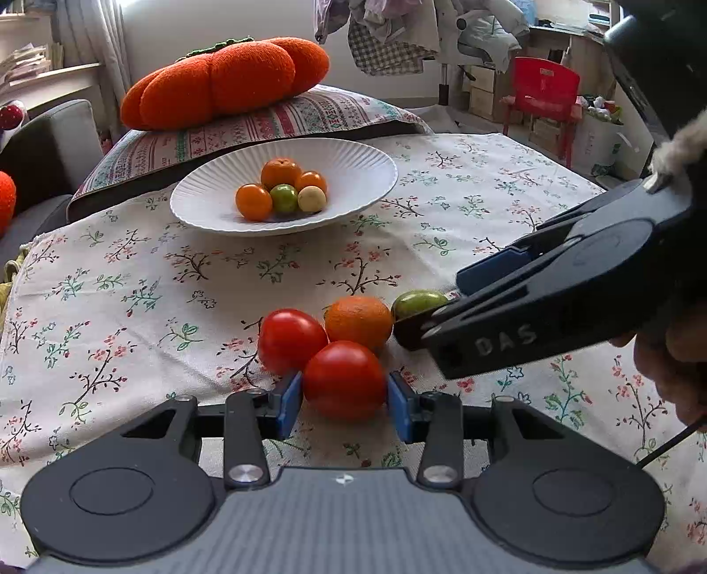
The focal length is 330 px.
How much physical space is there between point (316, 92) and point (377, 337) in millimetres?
506

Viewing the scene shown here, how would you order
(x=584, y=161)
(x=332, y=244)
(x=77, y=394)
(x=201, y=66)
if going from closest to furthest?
(x=77, y=394)
(x=332, y=244)
(x=201, y=66)
(x=584, y=161)

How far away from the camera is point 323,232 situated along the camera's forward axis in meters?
0.272

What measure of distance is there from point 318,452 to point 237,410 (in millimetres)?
72

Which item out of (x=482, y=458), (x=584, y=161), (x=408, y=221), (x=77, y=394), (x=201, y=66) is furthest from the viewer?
(x=584, y=161)

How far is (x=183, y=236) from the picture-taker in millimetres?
290

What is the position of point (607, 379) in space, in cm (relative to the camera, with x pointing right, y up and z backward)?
(16.6, -4.9, -15.4)

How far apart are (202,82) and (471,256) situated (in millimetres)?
401

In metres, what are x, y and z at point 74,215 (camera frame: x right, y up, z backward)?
(-0.369, 0.118, -0.327)

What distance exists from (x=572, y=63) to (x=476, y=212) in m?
1.578

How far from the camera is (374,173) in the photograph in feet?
0.970

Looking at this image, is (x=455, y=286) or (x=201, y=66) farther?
(x=201, y=66)

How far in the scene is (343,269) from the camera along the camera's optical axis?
24.1 cm

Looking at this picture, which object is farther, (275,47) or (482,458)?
(275,47)

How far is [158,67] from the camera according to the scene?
4.234 ft

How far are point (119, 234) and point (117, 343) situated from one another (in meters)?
0.170

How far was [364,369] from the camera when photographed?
0.143 metres

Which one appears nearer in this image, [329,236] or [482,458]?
[482,458]

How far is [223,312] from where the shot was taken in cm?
21.5

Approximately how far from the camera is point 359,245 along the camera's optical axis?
0.256 m

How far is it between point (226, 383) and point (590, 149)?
169.8 cm

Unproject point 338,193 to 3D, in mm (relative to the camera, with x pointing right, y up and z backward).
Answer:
(-5, 104, -304)

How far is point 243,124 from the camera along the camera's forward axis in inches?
15.72
